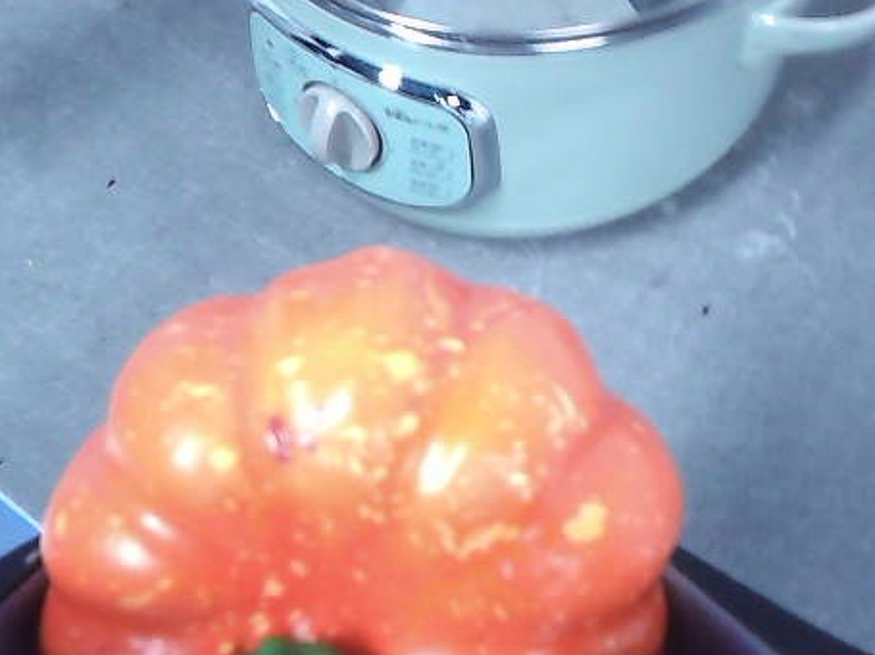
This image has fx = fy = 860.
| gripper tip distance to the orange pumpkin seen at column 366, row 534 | 0.043 metres |
